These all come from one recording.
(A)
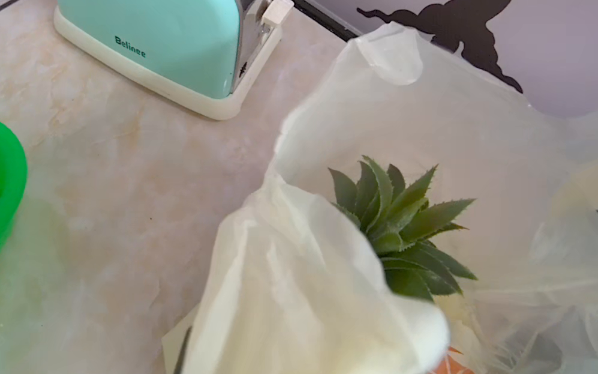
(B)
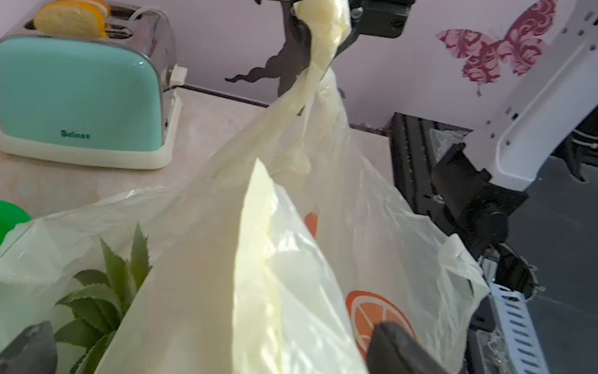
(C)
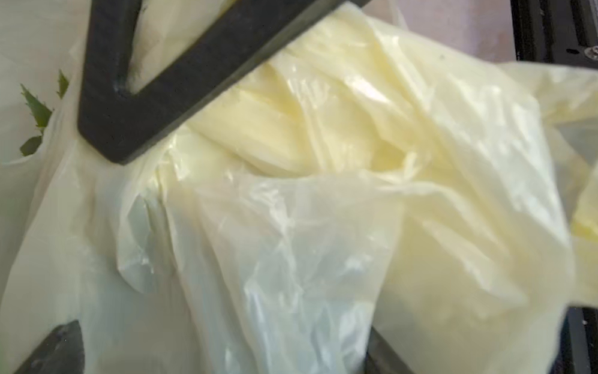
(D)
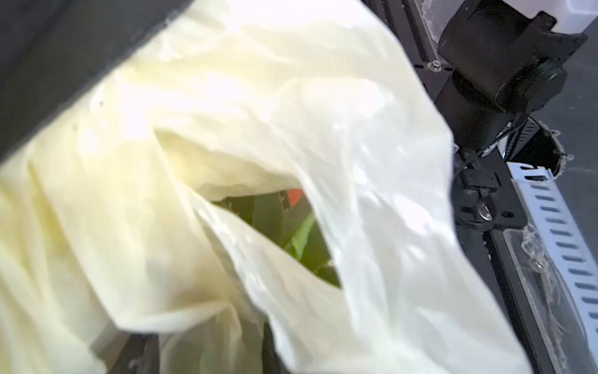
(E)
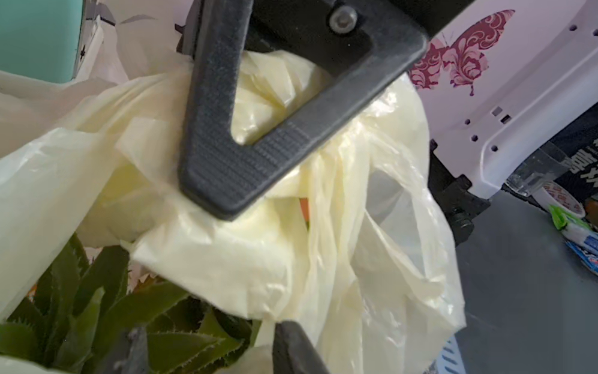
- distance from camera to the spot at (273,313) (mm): 103
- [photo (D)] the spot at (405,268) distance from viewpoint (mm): 75
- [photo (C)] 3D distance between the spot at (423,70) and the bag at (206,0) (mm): 46
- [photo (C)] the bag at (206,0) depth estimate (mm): 76
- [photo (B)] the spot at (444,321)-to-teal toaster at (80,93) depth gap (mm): 216
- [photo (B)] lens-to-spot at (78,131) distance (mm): 531
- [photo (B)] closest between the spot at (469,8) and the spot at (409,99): spot at (469,8)
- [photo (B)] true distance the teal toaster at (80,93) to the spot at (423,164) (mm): 574
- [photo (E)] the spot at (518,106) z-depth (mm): 410
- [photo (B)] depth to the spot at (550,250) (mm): 674
